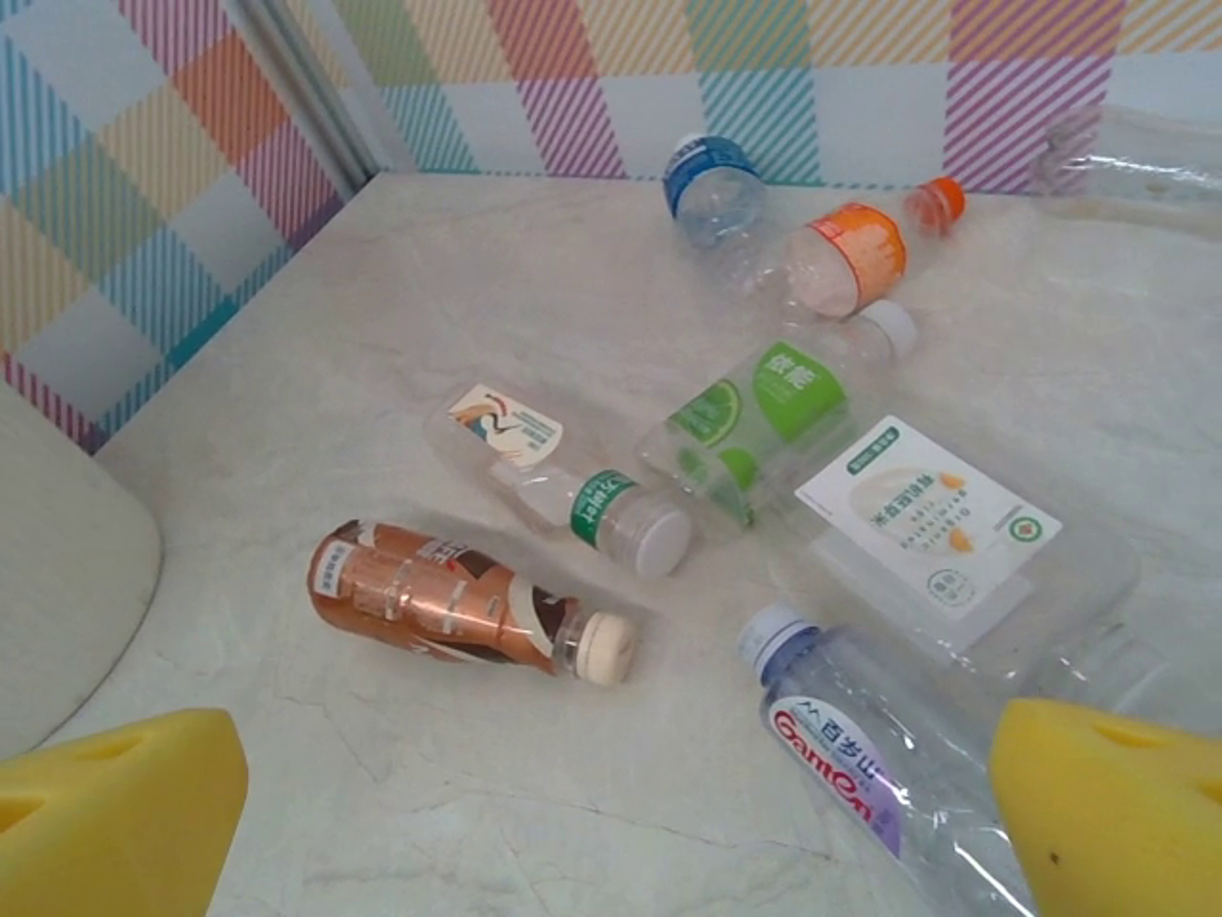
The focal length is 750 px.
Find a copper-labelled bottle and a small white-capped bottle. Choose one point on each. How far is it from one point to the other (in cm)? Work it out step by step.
Copper-labelled bottle: at (430, 597), depth: about 35.5 cm
Small white-capped bottle: at (489, 430), depth: about 40.5 cm
Difference across the image: about 8.3 cm
Depth difference = 40.5 - 35.5 = 5.0 cm
Distance = sqrt(difference across the image^2 + depth difference^2) = sqrt(8.3^2 + 5.0^2) = 9.7 cm
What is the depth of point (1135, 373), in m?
0.38
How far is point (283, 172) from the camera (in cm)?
77.1
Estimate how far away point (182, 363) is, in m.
0.72
